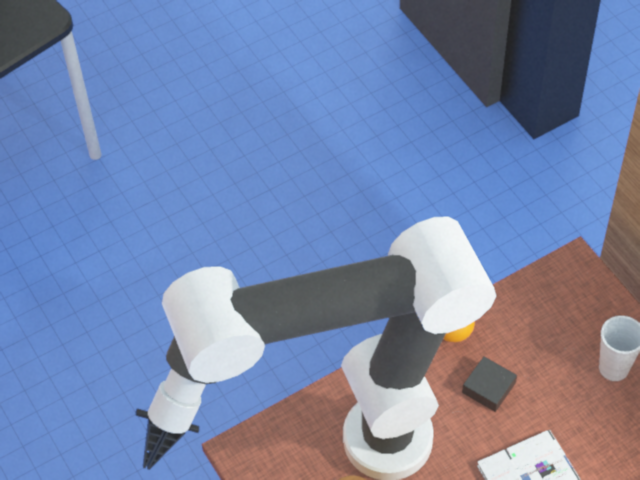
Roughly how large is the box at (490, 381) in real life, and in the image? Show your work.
Actual size ~ 6.9 cm
Edges: (478, 402), (500, 365)
Apparent size = sqrt((500 - 478)**2 + (402 - 365)**2) = 43 px
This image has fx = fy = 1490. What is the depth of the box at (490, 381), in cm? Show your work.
Depth = focal length * actual size / apparent size = 1490 * 6.9 / 43 = 239.1 cm
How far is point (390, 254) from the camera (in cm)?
199.7
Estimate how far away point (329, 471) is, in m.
2.307
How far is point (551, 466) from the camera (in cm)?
228.7
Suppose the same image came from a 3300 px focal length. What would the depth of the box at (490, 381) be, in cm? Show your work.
Depth = focal length * actual size / apparent size = 3300 * 6.9 / 43 = 529.5 cm
